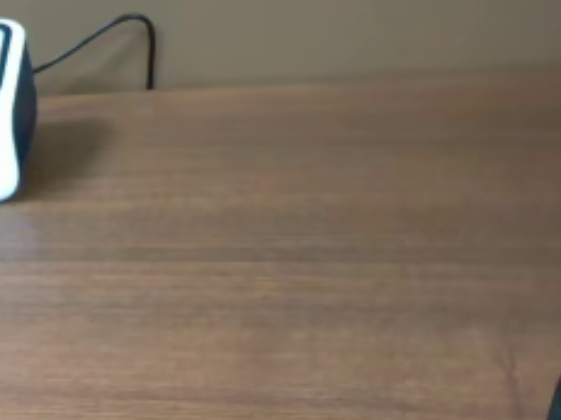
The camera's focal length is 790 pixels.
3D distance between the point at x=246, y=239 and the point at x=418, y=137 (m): 0.153
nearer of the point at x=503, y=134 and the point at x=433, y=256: point at x=433, y=256
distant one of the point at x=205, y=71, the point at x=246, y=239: point at x=205, y=71
